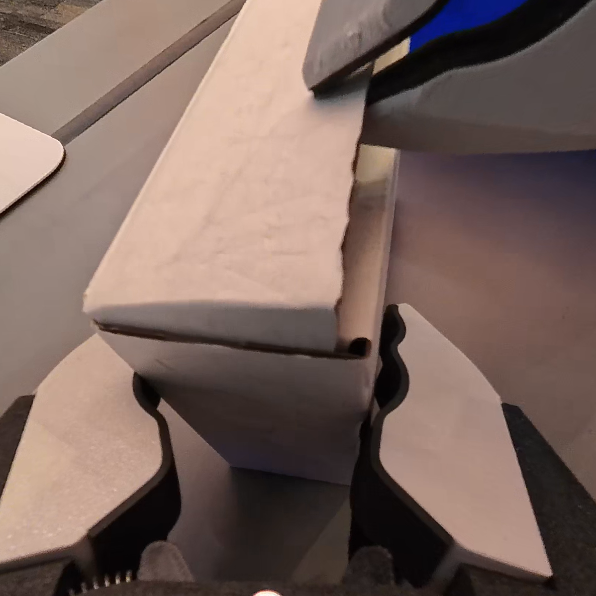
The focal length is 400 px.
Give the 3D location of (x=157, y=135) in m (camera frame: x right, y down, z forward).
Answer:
(-0.101, -0.114, 0.296)

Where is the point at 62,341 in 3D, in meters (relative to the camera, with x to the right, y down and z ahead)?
(-0.122, 0.024, 0.201)

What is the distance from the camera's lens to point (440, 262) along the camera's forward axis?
20.3cm

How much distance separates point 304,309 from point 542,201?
20.7 centimetres

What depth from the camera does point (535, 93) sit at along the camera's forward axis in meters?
0.066

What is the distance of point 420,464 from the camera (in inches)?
2.87

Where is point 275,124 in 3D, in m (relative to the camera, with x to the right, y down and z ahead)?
(-0.005, -0.034, 0.083)

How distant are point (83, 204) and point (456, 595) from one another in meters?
0.282

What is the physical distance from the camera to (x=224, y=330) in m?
0.066

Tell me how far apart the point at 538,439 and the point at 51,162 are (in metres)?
0.330

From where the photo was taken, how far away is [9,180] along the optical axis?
0.282 m

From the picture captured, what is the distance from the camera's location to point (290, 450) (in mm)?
118

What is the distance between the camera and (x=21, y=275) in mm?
232

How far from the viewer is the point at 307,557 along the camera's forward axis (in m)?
0.135

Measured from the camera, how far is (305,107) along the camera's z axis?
83 millimetres
